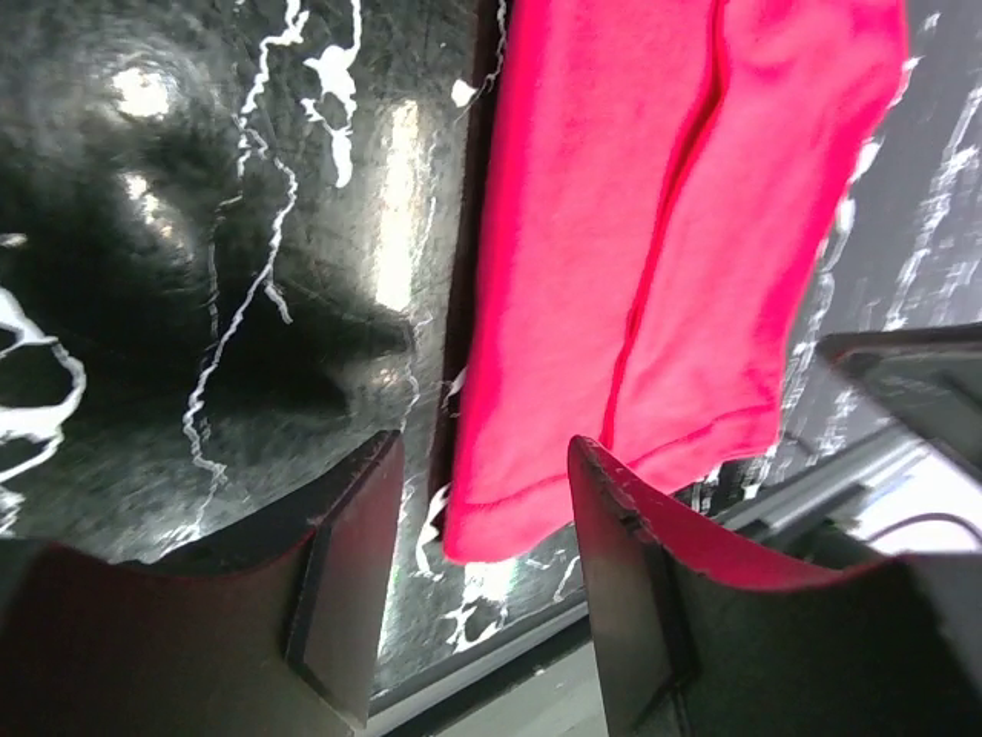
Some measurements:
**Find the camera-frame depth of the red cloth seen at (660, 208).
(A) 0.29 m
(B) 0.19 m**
(B) 0.19 m

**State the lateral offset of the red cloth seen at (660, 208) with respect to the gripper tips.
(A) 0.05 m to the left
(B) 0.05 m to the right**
(B) 0.05 m to the right

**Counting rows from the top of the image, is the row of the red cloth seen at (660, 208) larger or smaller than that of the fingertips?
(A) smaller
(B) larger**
(A) smaller

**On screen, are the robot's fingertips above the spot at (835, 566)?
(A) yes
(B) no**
(A) yes

